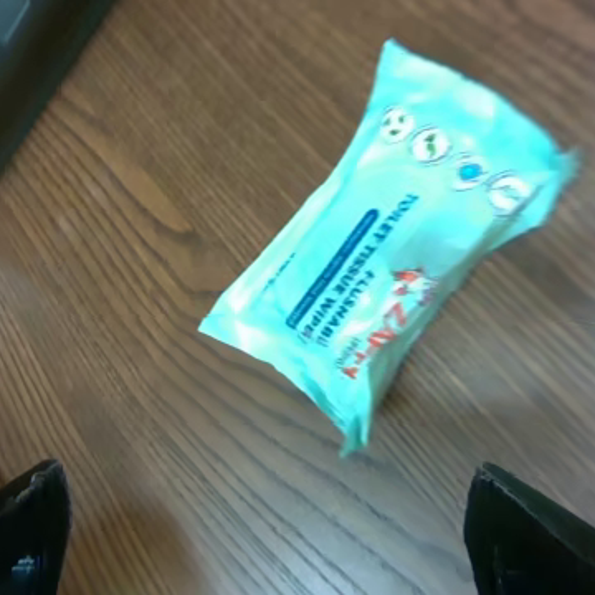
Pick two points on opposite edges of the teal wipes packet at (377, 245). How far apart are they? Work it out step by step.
Physical span ≈ 11.9 cm
Edges: (280, 371), (495, 94)
Span in the image = √((495 - 280)² + (371 - 94)²) = 351 px
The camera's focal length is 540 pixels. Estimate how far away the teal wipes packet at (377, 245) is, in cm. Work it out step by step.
Distance = focal length · physical span / span in the image = 540 · 11.9 / 351 = 18.3 cm
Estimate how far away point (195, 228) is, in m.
0.253
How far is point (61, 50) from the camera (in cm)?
28.5
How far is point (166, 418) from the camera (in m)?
0.254
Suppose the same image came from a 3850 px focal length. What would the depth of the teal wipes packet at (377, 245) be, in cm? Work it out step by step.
Distance = focal length · physical span / span in the image = 3850 · 11.9 / 351 = 130.5 cm
